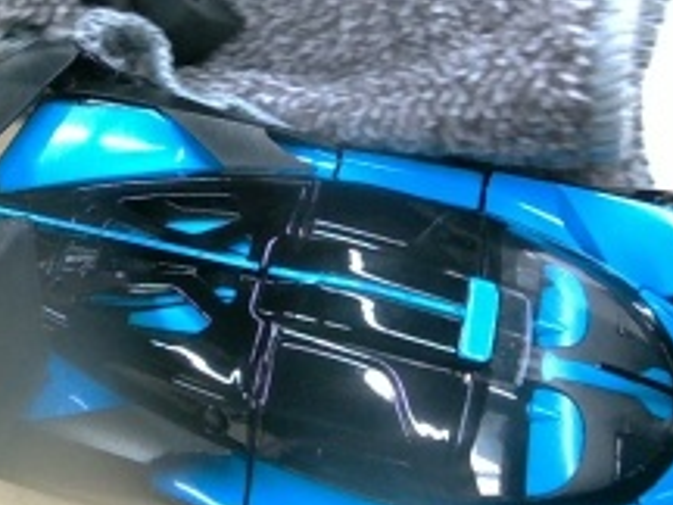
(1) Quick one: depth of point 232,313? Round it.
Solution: Looks like 0.09 meters.
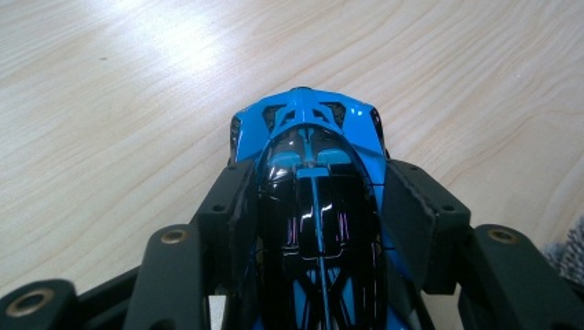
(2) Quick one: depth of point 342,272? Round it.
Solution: Looks like 0.08 meters.
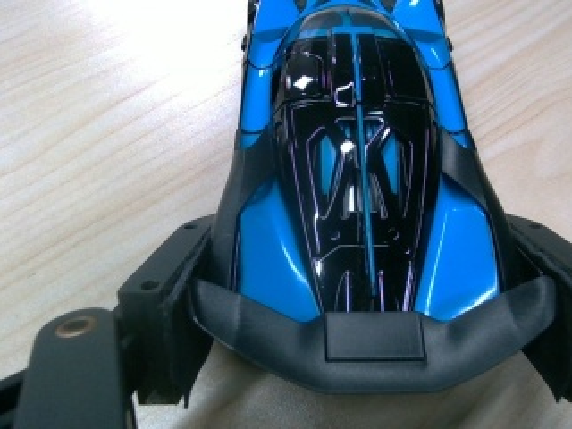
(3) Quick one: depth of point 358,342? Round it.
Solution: Looks like 0.06 meters.
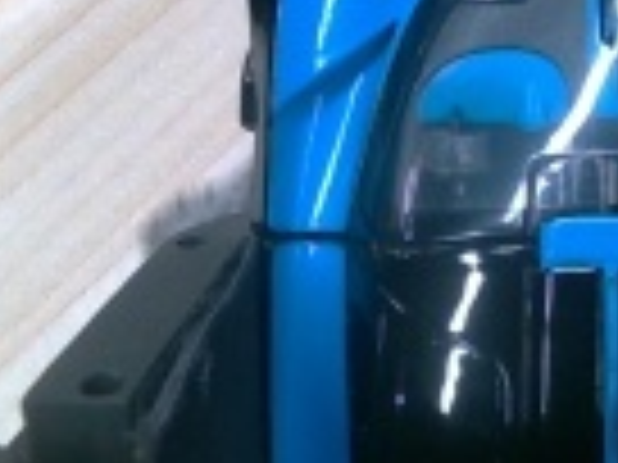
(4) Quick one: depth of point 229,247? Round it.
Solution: Looks like 0.09 meters.
